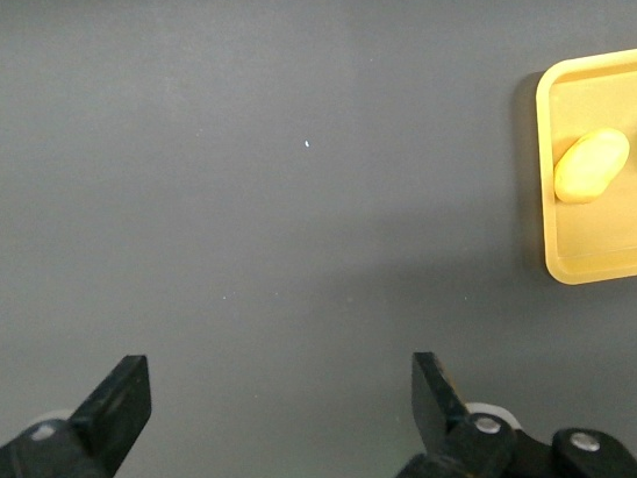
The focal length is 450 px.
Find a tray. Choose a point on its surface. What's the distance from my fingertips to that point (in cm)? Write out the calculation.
Where the fingertips would meet: at (282, 383), depth ~ 16.4 cm
Tray: at (617, 236), depth ~ 55.1 cm
Ahead = object depth - fingertip depth = 55.1 - 16.4 = 38.7 cm
Right of the fingertips ~ 39.0 cm
Down from the fingertips ~ -3.3 cm
Straight-line distance = sqrt(ahead**2 + right**2 + down**2) = sqrt(38.7**2 + 39.0**2 + (-3.3)**2) = 55.0 cm
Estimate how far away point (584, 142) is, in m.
0.493
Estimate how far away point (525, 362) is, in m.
0.589
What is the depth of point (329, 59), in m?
0.518
